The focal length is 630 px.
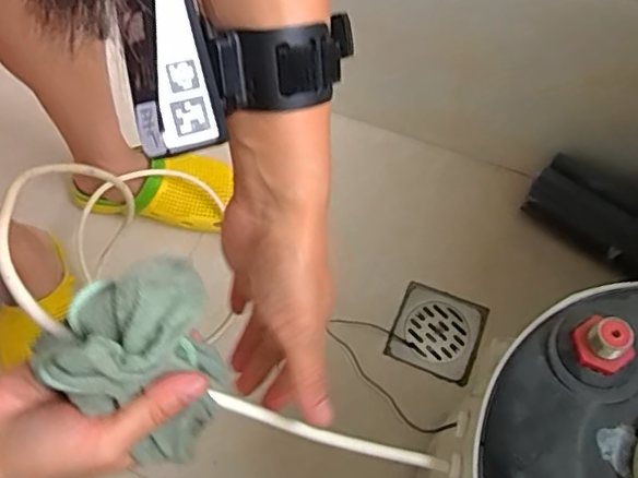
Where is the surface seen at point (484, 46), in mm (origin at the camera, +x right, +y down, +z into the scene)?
(184, -214, 697)

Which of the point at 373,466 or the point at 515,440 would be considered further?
the point at 373,466

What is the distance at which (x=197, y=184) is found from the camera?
0.791m

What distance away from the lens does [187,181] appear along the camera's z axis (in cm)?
80.0

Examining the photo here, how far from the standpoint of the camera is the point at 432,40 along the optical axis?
2.309 feet

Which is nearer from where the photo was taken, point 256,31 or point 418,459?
point 256,31

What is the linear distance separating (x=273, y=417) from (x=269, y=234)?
0.366ft

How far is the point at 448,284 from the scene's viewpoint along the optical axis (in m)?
0.797

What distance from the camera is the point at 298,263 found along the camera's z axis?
29.6cm

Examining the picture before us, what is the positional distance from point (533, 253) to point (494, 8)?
0.316m

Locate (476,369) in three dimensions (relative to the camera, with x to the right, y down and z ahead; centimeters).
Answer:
(18.4, 15.3, 73.3)

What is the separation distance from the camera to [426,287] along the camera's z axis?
0.789m

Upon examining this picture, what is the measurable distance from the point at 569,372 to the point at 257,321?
0.189m

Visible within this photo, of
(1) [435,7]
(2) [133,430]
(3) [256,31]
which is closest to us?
(3) [256,31]

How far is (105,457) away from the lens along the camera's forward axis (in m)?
0.289

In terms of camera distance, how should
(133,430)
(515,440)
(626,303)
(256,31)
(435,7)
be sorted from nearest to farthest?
(256,31), (133,430), (515,440), (626,303), (435,7)

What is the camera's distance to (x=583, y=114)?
710 millimetres

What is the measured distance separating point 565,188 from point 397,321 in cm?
25.8

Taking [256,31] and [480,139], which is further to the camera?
[480,139]

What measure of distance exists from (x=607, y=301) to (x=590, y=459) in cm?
9.4

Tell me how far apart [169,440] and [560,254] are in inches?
24.32

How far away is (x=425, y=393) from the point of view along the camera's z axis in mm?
720

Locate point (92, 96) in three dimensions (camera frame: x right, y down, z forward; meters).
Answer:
(-0.244, -0.153, 0.674)
